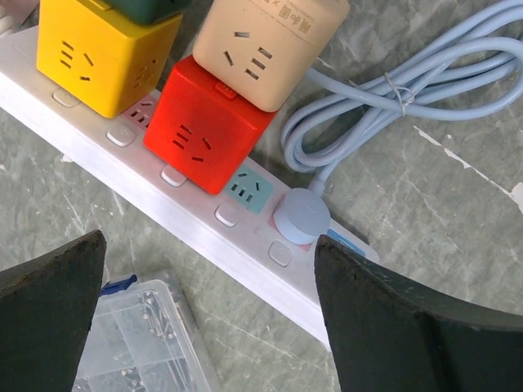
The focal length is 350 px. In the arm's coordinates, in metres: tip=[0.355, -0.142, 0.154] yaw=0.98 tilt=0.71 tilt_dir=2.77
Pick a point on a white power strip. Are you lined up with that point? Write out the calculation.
White power strip: pixel (221, 224)
Going straight down, the gripper lands at: (238, 200)
Offset right in the picture ≈ -0.007 m
Offset up in the picture ≈ -0.011 m
Picture right, in the arm's axes = (cos(yaw), sin(yaw)) = (cos(0.98), sin(0.98)) = (0.557, 0.830)
Picture up, in the arm's axes = (-sin(yaw), cos(yaw)) = (-0.830, 0.557)
Move = offset right * picture right + offset up * picture up = -0.007 * (0.557, 0.830) + (-0.011) * (-0.830, 0.557) = (0.005, -0.012) m
Goal = tip + move = (0.355, -0.142) + (0.005, -0.012) = (0.360, -0.154) m
Distance to move = sqrt(0.005^2 + (-0.012)^2) = 0.013 m
Lined up (within 0.02 m)? 0.013 < 0.02, so yes
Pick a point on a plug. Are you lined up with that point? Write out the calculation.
Plug: pixel (103, 53)
Going straight down, the gripper lands at: (238, 200)
Offset right in the picture ≈ -0.070 m
Offset up in the picture ≈ 0.086 m
Picture right, in the arm's axes = (cos(yaw), sin(yaw)) = (cos(0.98), sin(0.98)) = (0.557, 0.830)
Picture up, in the arm's axes = (-sin(yaw), cos(yaw)) = (-0.830, 0.557)
Move = offset right * picture right + offset up * picture up = -0.070 * (0.557, 0.830) + 0.086 * (-0.830, 0.557) = (-0.110, -0.010) m
Goal = tip + move = (0.355, -0.142) + (-0.110, -0.010) = (0.245, -0.152) m
Distance to move = sqrt((-0.110)^2 + (-0.010)^2) = 0.110 m
Lined up (within 0.02 m)? 0.110 >= 0.02, so no
